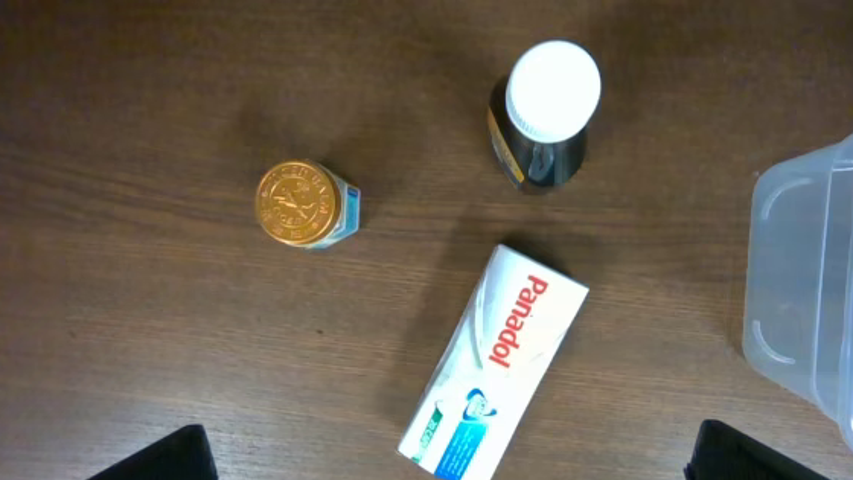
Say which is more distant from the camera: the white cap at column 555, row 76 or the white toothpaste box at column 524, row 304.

the white toothpaste box

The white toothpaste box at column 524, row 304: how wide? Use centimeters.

4.9 centimeters

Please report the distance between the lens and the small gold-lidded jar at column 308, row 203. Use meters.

0.227 meters

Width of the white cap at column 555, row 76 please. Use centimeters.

3.2 centimeters

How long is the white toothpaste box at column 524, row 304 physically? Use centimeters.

11.8 centimeters

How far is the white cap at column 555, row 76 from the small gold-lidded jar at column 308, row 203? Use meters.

0.124 meters

